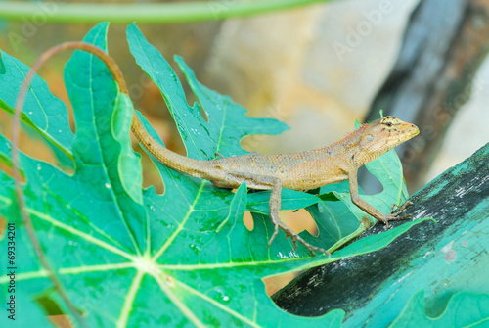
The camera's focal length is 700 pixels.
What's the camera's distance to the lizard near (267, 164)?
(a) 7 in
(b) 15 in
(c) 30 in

a

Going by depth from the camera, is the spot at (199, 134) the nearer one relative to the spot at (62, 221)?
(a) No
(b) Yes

a

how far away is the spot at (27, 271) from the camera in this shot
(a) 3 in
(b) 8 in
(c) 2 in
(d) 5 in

d

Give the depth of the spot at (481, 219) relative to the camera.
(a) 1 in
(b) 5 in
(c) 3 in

b

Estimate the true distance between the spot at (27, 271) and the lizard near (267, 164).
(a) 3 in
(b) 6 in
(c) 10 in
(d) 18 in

a

